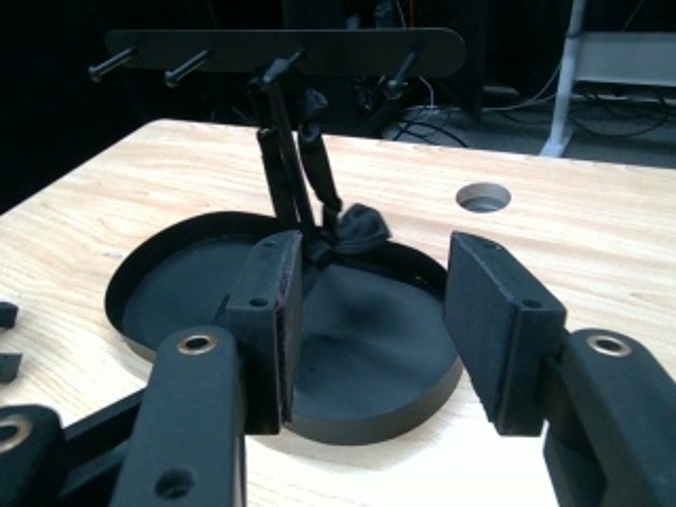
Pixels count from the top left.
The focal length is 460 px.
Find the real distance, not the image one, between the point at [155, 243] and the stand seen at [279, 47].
Approximately 23.5 centimetres
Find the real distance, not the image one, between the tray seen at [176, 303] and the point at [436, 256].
Approximately 22.2 centimetres
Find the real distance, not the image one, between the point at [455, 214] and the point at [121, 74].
Approximately 121.1 centimetres
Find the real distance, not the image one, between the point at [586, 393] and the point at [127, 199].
Approximately 56.7 centimetres
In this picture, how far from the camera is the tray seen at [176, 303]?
Approximately 38.9 centimetres
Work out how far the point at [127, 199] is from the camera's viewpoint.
Approximately 54.6 centimetres
